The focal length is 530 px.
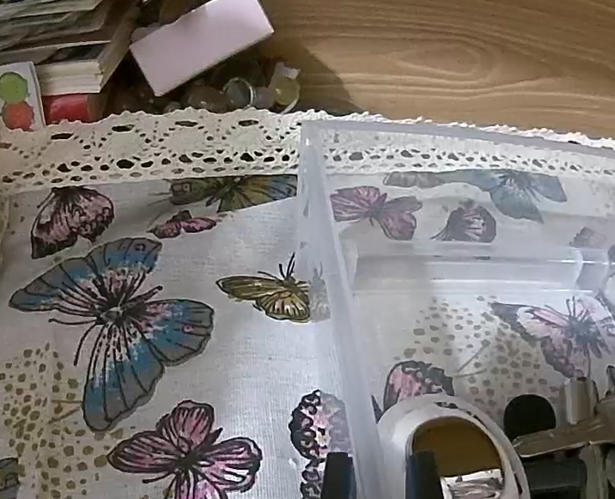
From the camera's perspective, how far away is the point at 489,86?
39.0cm

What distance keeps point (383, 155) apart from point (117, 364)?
13.3cm

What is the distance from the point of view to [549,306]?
0.235 metres

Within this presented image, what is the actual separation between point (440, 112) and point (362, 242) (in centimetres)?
20.3

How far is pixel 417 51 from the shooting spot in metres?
0.366

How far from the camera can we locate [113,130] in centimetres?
25.1

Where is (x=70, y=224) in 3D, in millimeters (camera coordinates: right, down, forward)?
(-120, -16, 250)

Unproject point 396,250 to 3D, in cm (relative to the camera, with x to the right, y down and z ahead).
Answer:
(4.2, 0.0, 24.7)

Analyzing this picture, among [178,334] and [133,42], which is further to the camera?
[133,42]

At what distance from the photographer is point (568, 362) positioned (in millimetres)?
208

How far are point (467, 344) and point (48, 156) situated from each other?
22.2cm

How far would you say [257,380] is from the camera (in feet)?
0.632

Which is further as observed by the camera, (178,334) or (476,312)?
(476,312)

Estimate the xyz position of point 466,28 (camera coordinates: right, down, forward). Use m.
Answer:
(0.112, -0.169, 0.358)

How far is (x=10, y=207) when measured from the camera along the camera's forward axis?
0.818 feet

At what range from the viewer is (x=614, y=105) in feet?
1.344

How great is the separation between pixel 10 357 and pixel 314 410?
131 mm

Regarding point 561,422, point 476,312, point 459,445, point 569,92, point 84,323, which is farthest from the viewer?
point 569,92

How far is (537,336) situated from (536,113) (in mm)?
263

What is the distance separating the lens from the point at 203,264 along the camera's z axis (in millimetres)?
239

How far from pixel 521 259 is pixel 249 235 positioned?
0.134 meters

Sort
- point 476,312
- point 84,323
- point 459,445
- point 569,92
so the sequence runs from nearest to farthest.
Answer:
point 459,445, point 84,323, point 476,312, point 569,92

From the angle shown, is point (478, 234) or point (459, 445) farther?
point (478, 234)
